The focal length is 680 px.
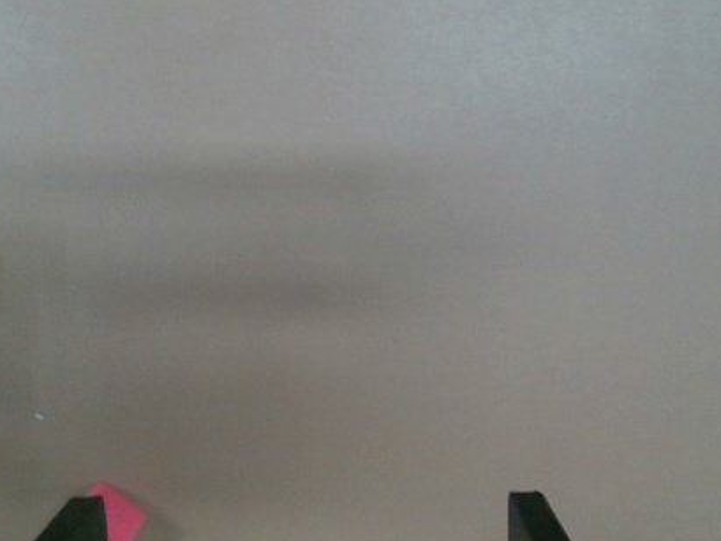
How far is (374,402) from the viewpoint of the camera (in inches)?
25.27

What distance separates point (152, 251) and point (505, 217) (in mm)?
317

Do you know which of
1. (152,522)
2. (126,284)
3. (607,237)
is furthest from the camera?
(152,522)

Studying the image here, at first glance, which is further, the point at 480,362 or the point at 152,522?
the point at 152,522

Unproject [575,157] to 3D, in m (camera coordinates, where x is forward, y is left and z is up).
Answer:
(0.572, -0.181, 0.095)

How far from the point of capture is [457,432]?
2.110 ft

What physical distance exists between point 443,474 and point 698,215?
0.33 m

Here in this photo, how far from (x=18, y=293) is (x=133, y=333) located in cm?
11.6

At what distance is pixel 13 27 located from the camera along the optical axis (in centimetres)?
57.9

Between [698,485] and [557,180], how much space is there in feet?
1.05

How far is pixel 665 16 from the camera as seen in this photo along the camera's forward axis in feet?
1.77

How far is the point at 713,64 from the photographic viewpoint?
545 mm

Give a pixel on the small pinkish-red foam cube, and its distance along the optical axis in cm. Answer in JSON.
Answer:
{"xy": [120, 513], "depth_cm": 67.6}

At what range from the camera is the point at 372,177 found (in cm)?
58.9

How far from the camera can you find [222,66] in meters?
0.57

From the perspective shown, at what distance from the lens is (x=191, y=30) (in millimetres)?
569

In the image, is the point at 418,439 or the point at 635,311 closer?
the point at 635,311

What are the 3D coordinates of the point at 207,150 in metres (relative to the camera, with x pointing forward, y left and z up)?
(0.593, 0.134, 0.105)
